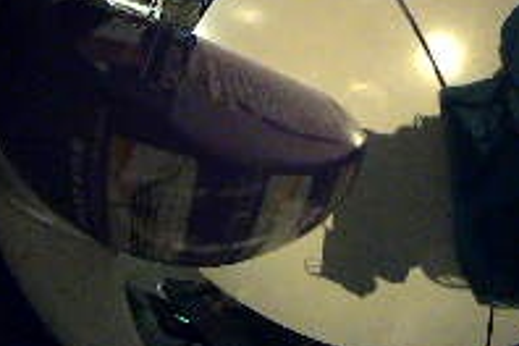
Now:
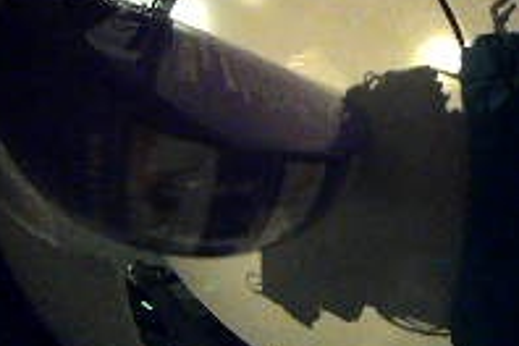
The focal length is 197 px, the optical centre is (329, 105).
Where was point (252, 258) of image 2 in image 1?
[309, 242]
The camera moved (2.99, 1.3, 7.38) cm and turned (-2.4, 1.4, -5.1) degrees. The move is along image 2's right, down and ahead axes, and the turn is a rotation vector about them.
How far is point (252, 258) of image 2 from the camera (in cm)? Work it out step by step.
In image 1: (309, 242)
Lens distortion: too large to triangulate
Depth ≈ 16.0 cm
